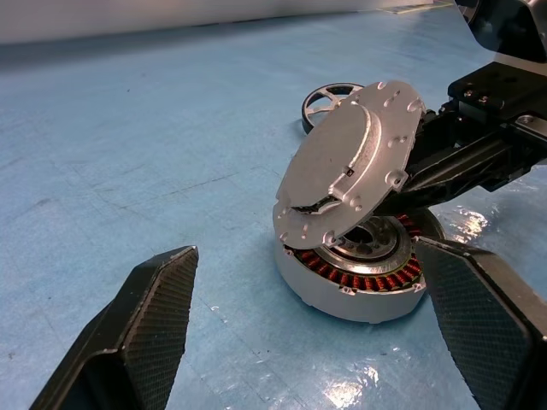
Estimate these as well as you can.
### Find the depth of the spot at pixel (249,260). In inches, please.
7.7 inches

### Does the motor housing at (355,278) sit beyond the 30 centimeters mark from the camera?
nope

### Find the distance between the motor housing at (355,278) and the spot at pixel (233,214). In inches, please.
3.7 inches

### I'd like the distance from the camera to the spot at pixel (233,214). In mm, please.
223 millimeters

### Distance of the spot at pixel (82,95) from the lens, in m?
0.344 meters

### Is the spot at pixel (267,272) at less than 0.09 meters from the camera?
nope

